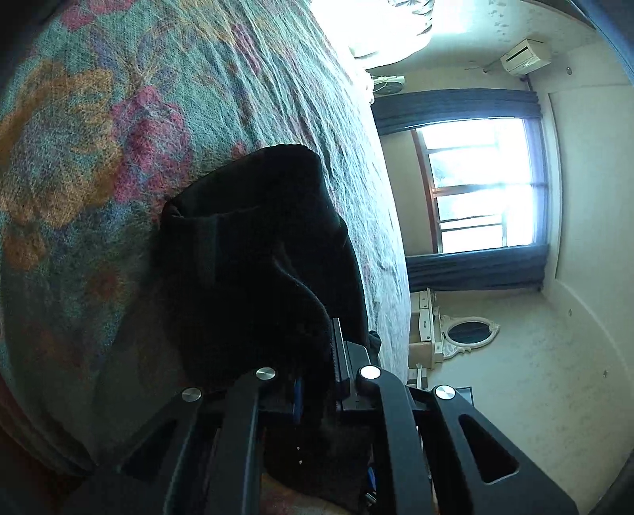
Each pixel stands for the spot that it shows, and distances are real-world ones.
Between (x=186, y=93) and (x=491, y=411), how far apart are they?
103.24 inches

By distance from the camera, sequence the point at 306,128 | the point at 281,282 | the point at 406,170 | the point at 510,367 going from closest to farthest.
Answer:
the point at 281,282 < the point at 306,128 < the point at 510,367 < the point at 406,170

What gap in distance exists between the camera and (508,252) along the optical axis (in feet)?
8.38

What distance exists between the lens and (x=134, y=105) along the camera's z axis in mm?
66

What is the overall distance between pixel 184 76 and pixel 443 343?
3017mm

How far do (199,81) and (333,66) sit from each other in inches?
21.23

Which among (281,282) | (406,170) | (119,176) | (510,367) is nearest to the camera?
(119,176)

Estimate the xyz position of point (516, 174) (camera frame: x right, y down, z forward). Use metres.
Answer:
(2.716, -1.211, 2.288)

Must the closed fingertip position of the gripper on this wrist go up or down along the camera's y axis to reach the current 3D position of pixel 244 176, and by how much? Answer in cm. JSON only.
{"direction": "up", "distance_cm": 8.2}

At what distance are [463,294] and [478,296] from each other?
252 mm

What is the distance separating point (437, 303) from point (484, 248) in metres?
1.01

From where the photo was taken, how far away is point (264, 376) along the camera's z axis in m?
0.07

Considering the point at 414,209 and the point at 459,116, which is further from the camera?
the point at 414,209

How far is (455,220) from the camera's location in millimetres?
2879

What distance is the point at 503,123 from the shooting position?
6.756 feet

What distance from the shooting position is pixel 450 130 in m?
2.40

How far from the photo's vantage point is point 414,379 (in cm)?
199.1

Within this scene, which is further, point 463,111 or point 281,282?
point 463,111

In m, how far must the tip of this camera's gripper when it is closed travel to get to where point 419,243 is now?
3.23

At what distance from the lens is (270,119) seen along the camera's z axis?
6.93 inches

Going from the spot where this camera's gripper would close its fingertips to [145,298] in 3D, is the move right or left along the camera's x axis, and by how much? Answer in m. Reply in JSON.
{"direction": "left", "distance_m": 0.069}

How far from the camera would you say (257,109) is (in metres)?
0.16

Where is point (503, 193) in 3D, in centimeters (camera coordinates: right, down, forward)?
(255.5, -95.8, 248.0)

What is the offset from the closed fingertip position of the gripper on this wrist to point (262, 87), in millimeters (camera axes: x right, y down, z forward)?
(-45, -185, 35)

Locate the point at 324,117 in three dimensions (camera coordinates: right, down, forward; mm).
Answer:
(14, -218, 317)

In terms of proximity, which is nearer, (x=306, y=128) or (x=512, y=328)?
(x=306, y=128)

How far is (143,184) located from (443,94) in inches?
123.01
